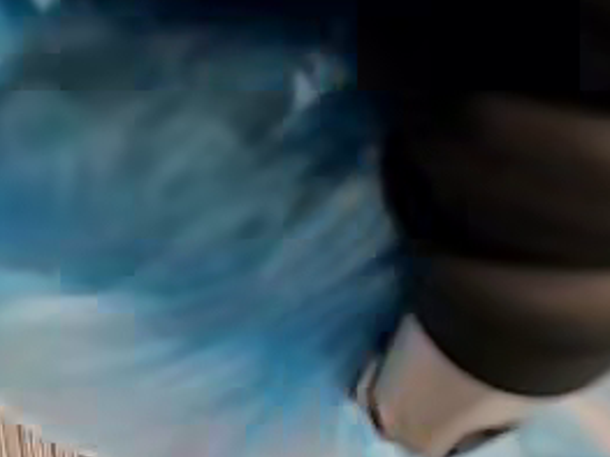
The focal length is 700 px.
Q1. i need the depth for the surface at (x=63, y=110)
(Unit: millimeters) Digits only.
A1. 97

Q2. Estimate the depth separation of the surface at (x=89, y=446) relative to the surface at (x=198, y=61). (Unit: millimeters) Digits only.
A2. 29

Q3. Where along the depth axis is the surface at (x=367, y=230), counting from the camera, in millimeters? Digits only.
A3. 99

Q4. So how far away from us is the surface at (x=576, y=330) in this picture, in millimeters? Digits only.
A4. 66

